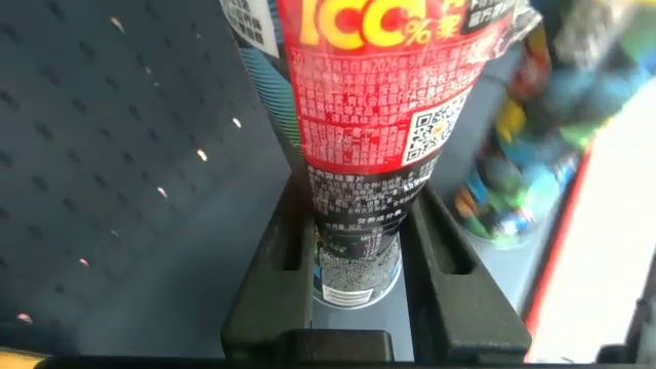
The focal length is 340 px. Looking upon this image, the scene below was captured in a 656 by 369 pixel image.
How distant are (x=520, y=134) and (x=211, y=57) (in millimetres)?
238

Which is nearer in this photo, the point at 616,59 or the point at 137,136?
the point at 616,59

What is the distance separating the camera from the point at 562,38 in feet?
0.509

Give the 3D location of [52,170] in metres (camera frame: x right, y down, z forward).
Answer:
(-0.181, -0.013, 0.221)

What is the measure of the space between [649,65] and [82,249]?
36.3 cm

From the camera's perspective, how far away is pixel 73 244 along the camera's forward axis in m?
0.250

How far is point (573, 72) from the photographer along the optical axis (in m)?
0.160

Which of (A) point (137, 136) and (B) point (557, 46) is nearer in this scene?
(B) point (557, 46)

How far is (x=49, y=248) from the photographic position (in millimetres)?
238

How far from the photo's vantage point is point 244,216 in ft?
1.060

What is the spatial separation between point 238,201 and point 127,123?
4.77 inches

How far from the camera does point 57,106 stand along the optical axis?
20.8 centimetres

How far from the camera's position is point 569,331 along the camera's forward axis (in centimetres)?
27.5

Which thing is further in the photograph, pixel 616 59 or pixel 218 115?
pixel 218 115

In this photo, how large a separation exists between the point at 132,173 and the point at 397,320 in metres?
0.237

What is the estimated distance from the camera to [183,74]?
263 millimetres

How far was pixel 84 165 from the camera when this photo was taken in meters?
0.235

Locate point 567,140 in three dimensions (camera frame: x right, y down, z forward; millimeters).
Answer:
(138, -28, 188)

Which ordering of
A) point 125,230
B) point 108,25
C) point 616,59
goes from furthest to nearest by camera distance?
1. point 125,230
2. point 108,25
3. point 616,59

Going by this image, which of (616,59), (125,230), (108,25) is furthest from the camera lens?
(125,230)

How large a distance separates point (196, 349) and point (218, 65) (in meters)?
0.232

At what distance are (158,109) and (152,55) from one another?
3.9 centimetres

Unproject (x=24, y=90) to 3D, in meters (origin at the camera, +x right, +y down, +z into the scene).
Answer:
(-0.175, -0.058, 0.193)
